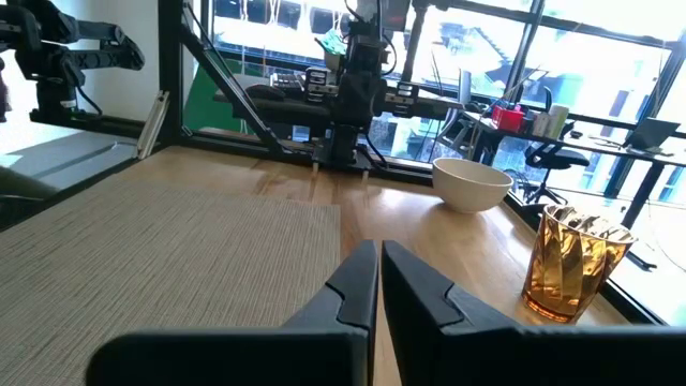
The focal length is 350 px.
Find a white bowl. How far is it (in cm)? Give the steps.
Position in the image: (473, 186)
Edge pixels: (433, 178), (504, 196)
Size in pixels = sqrt((504 - 433)^2 + (196 - 178)^2) = 73 px
True size ≈ 13.1 cm
Depth = focal length * true size / size in pixels = 350 * 13.1 / 73 = 62.8 cm
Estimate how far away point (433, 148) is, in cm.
340.4
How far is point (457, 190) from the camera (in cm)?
63.8
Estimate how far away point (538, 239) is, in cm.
39.9
